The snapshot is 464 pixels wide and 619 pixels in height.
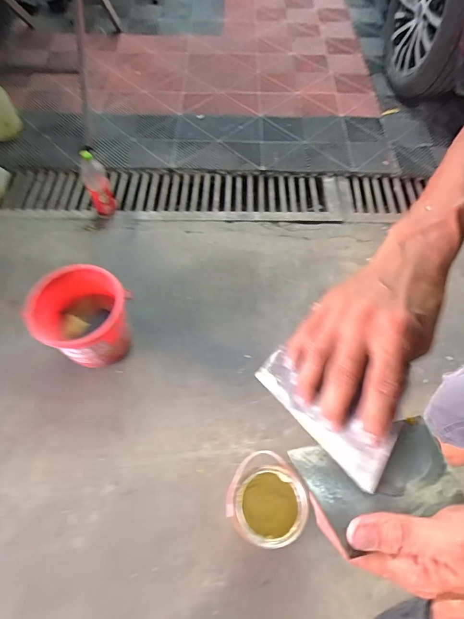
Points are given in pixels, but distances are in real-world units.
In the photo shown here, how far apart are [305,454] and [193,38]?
2587 mm

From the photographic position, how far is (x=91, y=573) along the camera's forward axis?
34.01 inches

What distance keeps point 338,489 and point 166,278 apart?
3.441ft

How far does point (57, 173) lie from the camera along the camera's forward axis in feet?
5.208

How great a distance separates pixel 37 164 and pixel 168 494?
1.496 metres

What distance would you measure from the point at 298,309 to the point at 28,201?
3.822ft

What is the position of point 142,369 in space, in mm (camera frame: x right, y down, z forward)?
(-264, 177, 1108)

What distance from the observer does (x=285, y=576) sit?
2.833 feet

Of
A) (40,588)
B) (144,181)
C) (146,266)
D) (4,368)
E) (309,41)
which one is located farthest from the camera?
(309,41)

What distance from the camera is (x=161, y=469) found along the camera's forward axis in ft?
3.177

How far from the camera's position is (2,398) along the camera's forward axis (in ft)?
3.427

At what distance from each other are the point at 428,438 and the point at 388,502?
70 millimetres

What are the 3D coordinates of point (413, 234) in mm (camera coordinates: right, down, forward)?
(155, -64, 318)

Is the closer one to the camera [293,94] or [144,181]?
[144,181]

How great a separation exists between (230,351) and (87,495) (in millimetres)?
537

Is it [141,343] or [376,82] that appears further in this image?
[376,82]

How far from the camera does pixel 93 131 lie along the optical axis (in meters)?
1.636

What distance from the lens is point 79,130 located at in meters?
1.627

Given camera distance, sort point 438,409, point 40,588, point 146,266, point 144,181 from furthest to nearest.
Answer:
point 144,181
point 146,266
point 40,588
point 438,409

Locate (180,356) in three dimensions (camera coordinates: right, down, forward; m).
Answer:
(-0.157, 0.143, 1.139)

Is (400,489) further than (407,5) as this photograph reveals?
No

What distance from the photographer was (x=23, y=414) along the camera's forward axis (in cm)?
102.3

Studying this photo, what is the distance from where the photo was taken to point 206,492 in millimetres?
941
